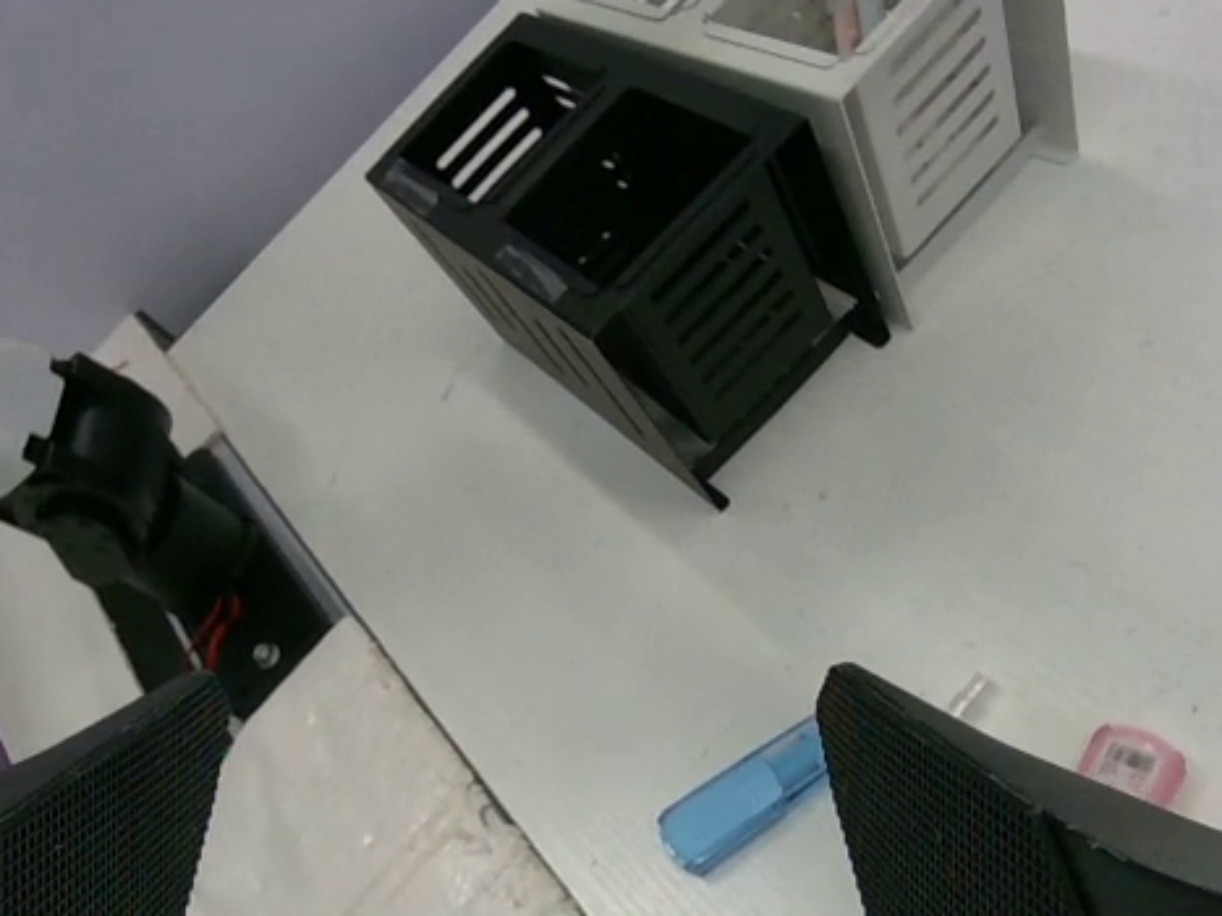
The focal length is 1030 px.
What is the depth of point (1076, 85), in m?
0.462
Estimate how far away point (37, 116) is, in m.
0.674
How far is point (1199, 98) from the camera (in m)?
0.429
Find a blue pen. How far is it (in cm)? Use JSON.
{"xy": [739, 802], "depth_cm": 37.5}
